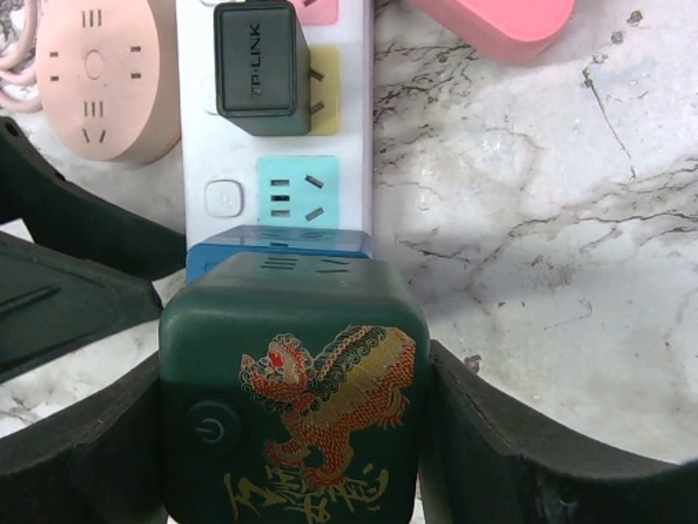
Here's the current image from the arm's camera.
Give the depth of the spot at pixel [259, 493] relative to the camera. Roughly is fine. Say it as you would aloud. eleven centimetres
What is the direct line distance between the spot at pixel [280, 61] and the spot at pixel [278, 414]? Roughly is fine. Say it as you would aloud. eleven centimetres
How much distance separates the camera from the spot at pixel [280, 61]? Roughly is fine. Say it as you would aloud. seventeen centimetres
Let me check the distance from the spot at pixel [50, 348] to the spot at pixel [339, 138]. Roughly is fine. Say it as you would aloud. thirteen centimetres
